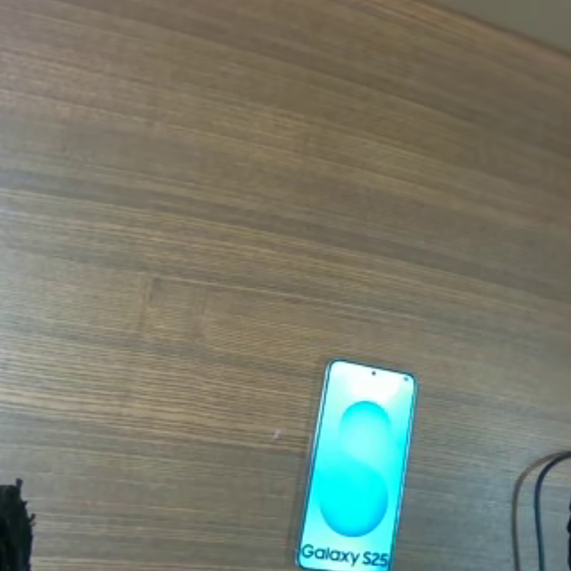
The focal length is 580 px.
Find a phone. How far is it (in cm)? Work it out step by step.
Position in the image: (355, 487)
Edges: (310, 462), (403, 476)
Size in pixels = sqrt((403 - 310)^2 + (476 - 462)^2) = 94 px
Actual size: about 7.1 cm
Distance from the camera = focal length * actual size / size in pixels = 580 * 7.1 / 94 = 43.8 cm
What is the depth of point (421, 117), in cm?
48.1
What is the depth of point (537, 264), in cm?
49.3
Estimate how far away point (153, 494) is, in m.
0.378
